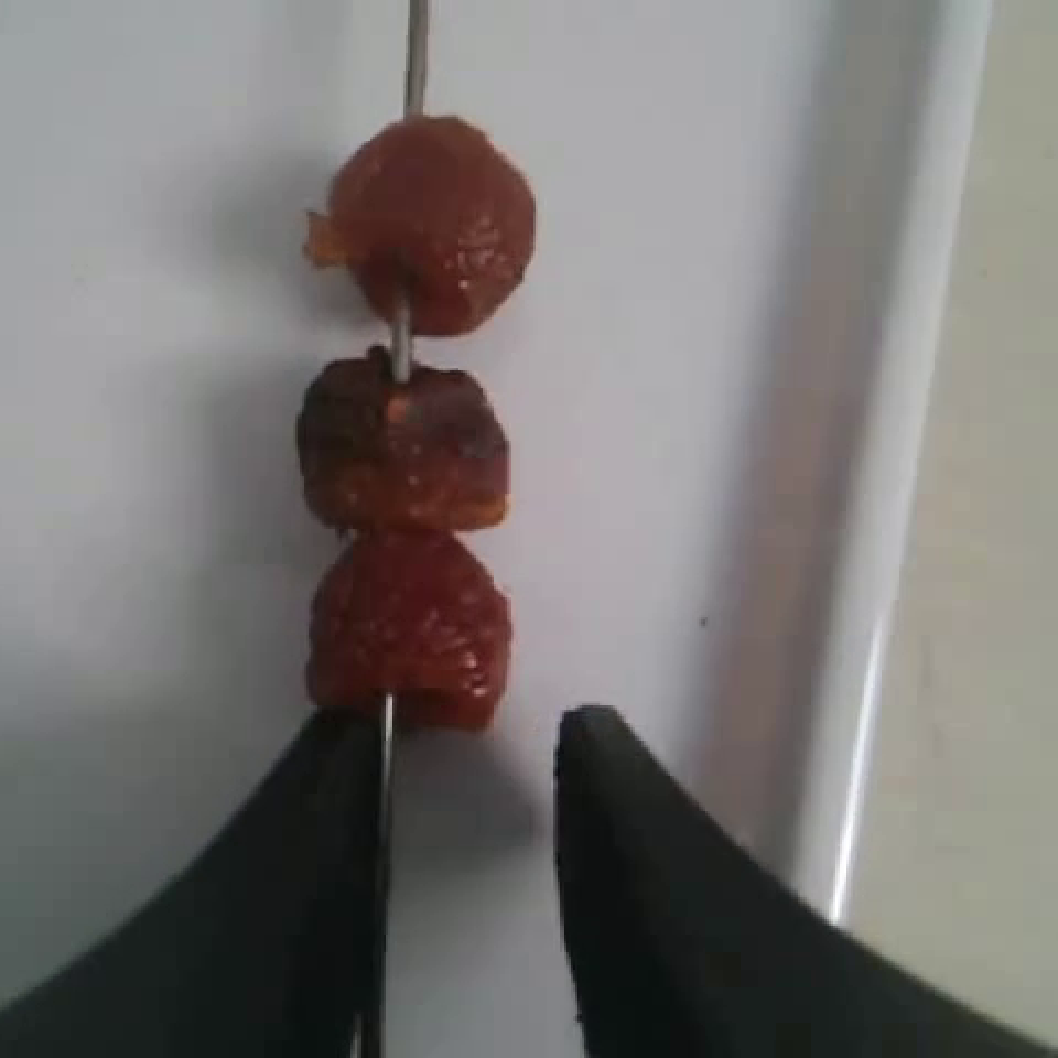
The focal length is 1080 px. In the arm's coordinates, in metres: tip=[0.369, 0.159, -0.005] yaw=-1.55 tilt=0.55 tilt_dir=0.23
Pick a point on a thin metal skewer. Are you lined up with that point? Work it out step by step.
Thin metal skewer: at (382, 854)
Going straight down, the gripper lands at: (477, 783)
Gap right in the picture ≈ -0.008 m
Gap up in the picture ≈ -0.007 m
Picture right, in the arm's axes = (cos(yaw), sin(yaw)) = (cos(-1.55), sin(-1.55)) = (0.021, -1.000)
Picture up, in the arm's axes = (-sin(yaw), cos(yaw)) = (1.000, 0.021)
Move = gap right * picture right + gap up * picture up = -0.008 * (0.021, -1.000) + (-0.007) * (1.000, 0.021) = (-0.007, 0.008) m
New position = tip + move = (0.369, 0.159) + (-0.007, 0.008) = (0.362, 0.167) m
Length of the move = sqrt((-0.007)^2 + 0.008^2) = 0.011 m
Lined up (within 0.02 m)? 0.011 < 0.02, so yes
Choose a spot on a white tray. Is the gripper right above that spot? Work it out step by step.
White tray: at (45, 325)
Going straight down, the gripper lands at: (477, 783)
Gap right in the picture ≈ -0.061 m
Gap up in the picture ≈ 0.060 m
Picture right, in the arm's axes = (cos(yaw), sin(yaw)) = (cos(-1.55), sin(-1.55)) = (0.021, -1.000)
Picture up, in the arm's axes = (-sin(yaw), cos(yaw)) = (1.000, 0.021)
Move = gap right * picture right + gap up * picture up = -0.061 * (0.021, -1.000) + 0.060 * (1.000, 0.021) = (0.059, 0.062) m
New position = tip + move = (0.369, 0.159) + (0.059, 0.062) = (0.428, 0.221) m
Length of the move = sqrt(0.059^2 + 0.062^2) = 0.086 m
Lined up (within 0.02 m)? 0.086 >= 0.02, so no
